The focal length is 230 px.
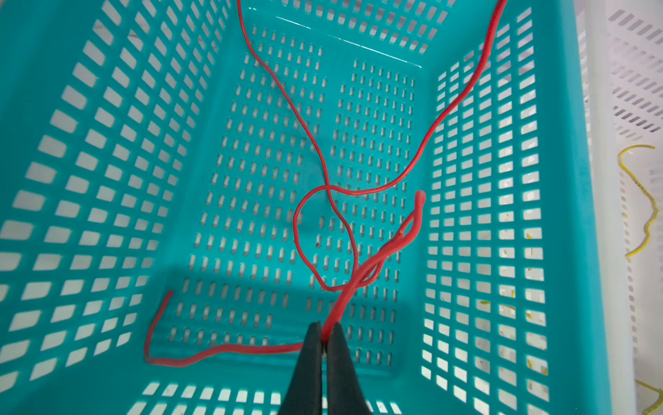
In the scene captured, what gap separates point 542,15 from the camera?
0.152 m

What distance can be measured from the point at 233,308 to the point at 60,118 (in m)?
0.134

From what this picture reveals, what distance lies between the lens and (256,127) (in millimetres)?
197

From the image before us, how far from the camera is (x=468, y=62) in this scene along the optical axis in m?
0.200

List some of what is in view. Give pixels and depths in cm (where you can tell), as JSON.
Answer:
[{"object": "teal basket", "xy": [108, 144], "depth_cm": 11.4}, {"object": "red basket cable", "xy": [324, 168]}]

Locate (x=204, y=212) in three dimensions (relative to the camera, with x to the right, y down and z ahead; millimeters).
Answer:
(-92, 6, 178)

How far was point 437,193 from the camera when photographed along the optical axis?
0.200 metres

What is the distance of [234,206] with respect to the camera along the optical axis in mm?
185

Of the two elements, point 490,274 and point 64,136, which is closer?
point 64,136

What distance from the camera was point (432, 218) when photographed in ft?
0.650

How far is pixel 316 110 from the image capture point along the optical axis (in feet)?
0.696

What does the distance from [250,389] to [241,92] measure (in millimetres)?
208

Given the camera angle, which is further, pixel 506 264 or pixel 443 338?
pixel 443 338

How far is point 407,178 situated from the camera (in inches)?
8.59

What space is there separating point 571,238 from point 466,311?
7.0cm

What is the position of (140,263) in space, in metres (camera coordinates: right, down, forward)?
(-0.114, 0.034, 0.144)

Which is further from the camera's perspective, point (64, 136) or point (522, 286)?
point (522, 286)
